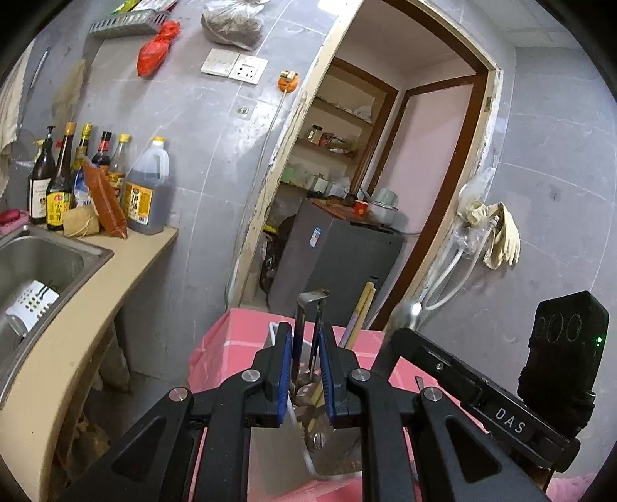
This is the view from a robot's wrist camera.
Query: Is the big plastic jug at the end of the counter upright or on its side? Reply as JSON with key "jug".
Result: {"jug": "upright"}
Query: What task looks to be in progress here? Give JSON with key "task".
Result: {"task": "picking a utensil from, or placing one into, the white utensil holder"}
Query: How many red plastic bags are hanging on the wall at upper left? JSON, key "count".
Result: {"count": 1}
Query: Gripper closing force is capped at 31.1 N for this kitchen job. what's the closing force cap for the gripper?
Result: 31.1 N
Query: Less than 260 cm from the camera: is that where the grey fridge @ (x=347, y=251) is?
Result: Yes
